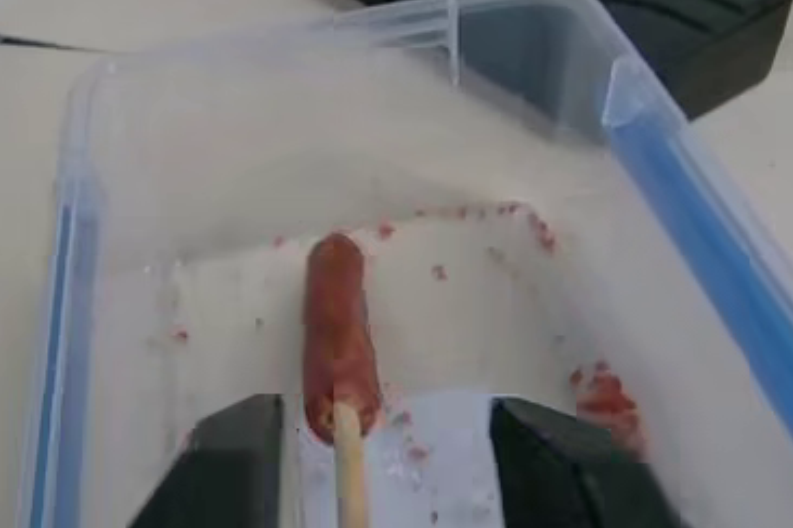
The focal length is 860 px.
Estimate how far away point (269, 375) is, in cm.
24.6
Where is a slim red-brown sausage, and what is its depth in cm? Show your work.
Pixel: (341, 360)
Edges: (305, 341), (370, 334)
Span in the image = √((370 − 305)² + (341 − 334)²) = 65 px
True span ≈ 1.4 cm
Distance = focal length × true span ÷ span in the image = 860 × 1.4 ÷ 65 = 18.5 cm
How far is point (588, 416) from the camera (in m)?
0.222
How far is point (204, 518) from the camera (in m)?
0.070
